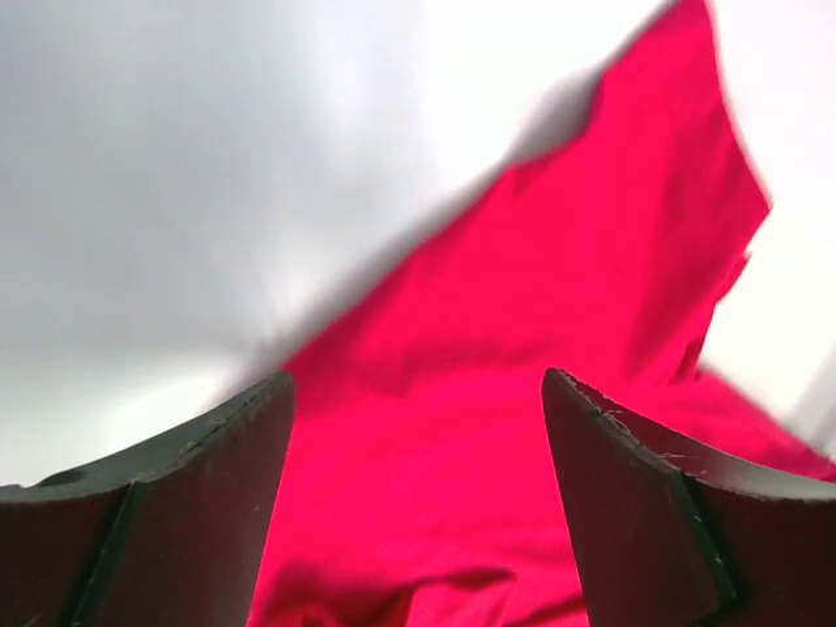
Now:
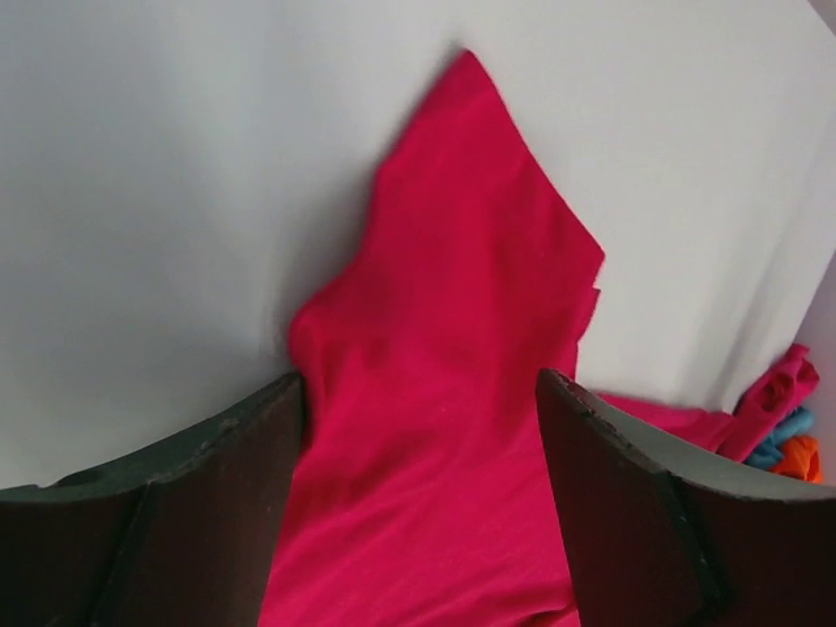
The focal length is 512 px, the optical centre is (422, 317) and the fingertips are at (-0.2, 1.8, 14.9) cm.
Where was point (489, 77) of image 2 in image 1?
[707, 15]
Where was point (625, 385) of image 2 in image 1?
[742, 382]
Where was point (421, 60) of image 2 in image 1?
out of view
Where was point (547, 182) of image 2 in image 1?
[732, 128]
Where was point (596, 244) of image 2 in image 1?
[762, 199]
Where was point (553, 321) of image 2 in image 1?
[703, 269]
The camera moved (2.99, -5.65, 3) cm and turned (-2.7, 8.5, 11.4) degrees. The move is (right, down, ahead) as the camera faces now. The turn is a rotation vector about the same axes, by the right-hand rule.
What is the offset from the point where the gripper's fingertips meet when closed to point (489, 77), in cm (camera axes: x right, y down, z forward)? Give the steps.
Match in image 1: (707, 15)
Lens distortion: small
With the camera's turn undone = (707, 15) rotated by (2.7, -8.5, -11.4) degrees = (558, -41)
Shift in y = -41 − 77 = -118 px
Pixels from centre = -41 − 317 = -358 px
Depth = (focal length × move down − pixels from centre × move ahead) ÷ shift = (512 × (-5.65) − (-358) × 3) ÷ (-118) = (-2892.8 − (-1074)) ÷ (-118) = -1818.8 ÷ (-118) = 15.4 cm
Right of the camera = (x − centre x) × depth ÷ focal length = (489 − 422) × 15.4 ÷ 512 = 2.0 cm
Down from the camera = (y − centre y) × depth ÷ focal length = (77 − 317) × 15.4 ÷ 512 = -7.2 cm
Offset = (right, down, depth) − fingertips = (2.0, -7.2, 15.4) − (-0.2, 1.8, 14.9) = (2.2, -9.0, 0.5) cm
Between the fingers? no
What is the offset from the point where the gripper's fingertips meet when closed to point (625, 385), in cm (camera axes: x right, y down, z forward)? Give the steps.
Match in image 1: (742, 382)
Lens distortion: small
With the camera's turn undone = (742, 382) rotated by (2.7, -8.5, -11.4) degrees = (648, 301)
Shift in y = 301 − 385 = -84 px
Pixels from centre = 301 − 317 = -16 px
Depth = (focal length × move down − pixels from centre × move ahead) ÷ shift = (512 × (-5.65) − (-16) × 3) ÷ (-84) = (-2892.8 − (-48)) ÷ (-84) = -2844.8 ÷ (-84) = 33.9 cm
Right of the camera = (x − centre x) × depth ÷ focal length = (625 − 422) × 33.9 ÷ 512 = 13.4 cm
Down from the camera = (y − centre y) × depth ÷ focal length = (385 − 317) × 33.9 ÷ 512 = 4.5 cm
Offset = (right, down, depth) − fingertips = (13.4, 4.5, 33.9) − (-0.2, 1.8, 14.9) = (13.6, 2.7, 19.0) cm
Between the fingers? no
